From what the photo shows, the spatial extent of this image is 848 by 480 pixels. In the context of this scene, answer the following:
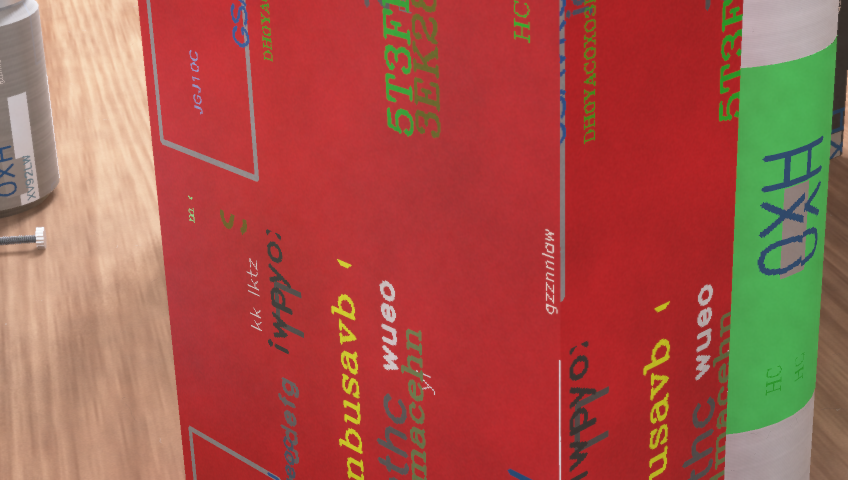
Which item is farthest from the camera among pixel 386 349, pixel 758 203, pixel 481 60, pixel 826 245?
pixel 826 245

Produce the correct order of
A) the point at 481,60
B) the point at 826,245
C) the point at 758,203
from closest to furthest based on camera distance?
the point at 481,60, the point at 758,203, the point at 826,245

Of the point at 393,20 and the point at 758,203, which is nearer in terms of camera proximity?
the point at 393,20

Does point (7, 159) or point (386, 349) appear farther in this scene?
point (7, 159)

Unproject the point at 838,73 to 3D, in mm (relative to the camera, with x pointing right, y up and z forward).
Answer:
(191, 77, 797)

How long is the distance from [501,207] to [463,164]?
0.01 meters

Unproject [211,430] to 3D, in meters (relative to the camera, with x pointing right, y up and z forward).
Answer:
(-0.062, -0.056, 0.509)

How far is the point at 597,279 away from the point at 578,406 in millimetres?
30

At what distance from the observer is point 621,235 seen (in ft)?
1.27

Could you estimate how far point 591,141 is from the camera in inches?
14.65

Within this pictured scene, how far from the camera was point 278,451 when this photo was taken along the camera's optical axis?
0.48m

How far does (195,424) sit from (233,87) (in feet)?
0.38

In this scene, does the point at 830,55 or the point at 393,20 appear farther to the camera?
the point at 830,55

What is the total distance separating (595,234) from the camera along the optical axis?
1.252 ft

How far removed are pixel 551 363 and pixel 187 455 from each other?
17.4 cm

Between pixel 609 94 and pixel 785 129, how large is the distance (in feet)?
0.37

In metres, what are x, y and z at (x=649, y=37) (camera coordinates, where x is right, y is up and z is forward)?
(0.049, 0.044, 0.376)

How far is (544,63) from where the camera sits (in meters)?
0.36

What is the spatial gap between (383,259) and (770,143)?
0.382 feet

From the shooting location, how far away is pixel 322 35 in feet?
1.36

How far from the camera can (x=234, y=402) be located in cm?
49.5

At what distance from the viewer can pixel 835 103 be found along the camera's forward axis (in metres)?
0.80

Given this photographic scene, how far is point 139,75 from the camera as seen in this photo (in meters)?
0.97
